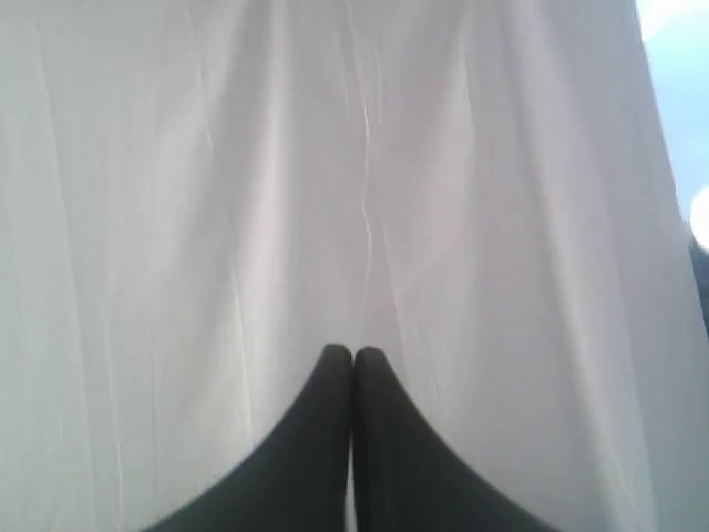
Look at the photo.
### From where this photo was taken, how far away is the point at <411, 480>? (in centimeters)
7.0

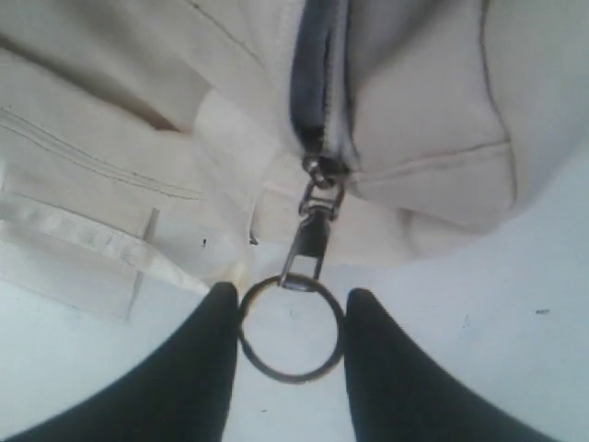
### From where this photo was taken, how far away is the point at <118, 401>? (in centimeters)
6.4

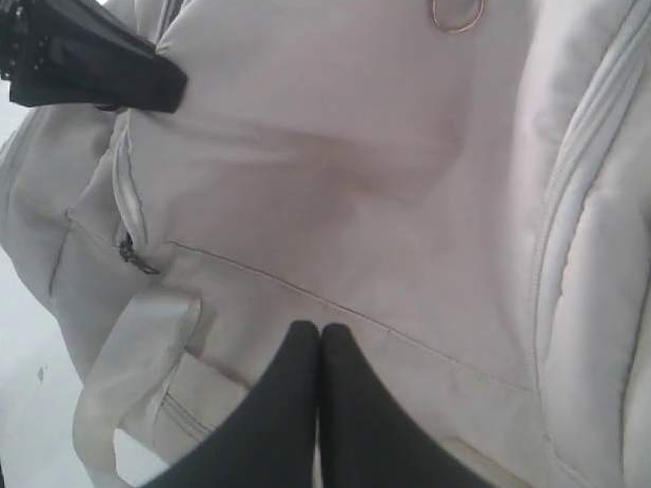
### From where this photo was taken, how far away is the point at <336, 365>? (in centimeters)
9.6

